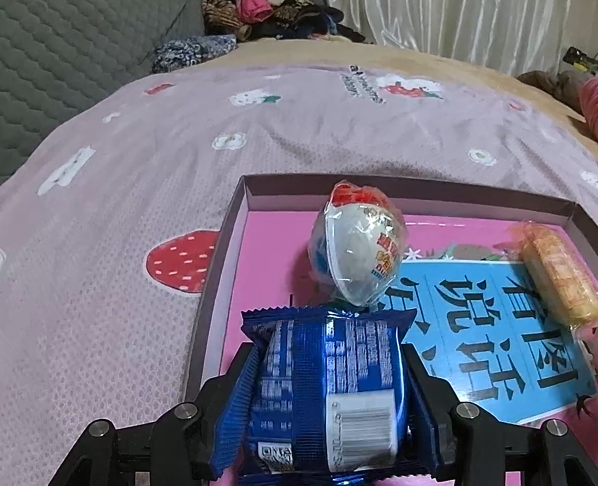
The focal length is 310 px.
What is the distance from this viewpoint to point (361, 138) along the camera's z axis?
12.03 inches

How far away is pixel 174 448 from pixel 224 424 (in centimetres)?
1.7

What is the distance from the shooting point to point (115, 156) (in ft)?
1.004

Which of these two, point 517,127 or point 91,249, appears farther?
point 517,127

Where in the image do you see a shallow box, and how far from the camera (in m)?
[229, 227], 0.187 m

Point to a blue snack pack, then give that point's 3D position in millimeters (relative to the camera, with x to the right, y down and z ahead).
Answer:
[330, 393], at (9, 47, 89)

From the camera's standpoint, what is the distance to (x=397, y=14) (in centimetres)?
171.2

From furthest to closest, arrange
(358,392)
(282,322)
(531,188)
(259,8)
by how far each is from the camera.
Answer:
(259,8) → (531,188) → (282,322) → (358,392)

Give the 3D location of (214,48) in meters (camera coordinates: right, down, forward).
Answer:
(-0.300, -0.661, 0.881)

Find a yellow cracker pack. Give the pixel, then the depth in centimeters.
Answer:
(559, 277), 14.9 centimeters

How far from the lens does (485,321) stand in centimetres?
15.7

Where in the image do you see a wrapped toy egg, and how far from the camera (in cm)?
(360, 247), 14.7 cm

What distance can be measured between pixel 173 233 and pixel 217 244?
0.217 ft

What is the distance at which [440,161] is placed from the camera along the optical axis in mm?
277

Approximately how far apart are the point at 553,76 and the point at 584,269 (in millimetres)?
1583

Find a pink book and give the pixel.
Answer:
(274, 252)

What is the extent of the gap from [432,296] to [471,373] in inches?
2.12

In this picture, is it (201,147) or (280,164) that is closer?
(280,164)

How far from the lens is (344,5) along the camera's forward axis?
1708 millimetres

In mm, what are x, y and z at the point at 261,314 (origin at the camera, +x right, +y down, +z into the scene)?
(-16, 29, 123)

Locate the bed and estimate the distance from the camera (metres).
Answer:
(83, 227), 0.220 metres

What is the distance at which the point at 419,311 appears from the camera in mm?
165

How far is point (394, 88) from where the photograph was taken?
49.1cm
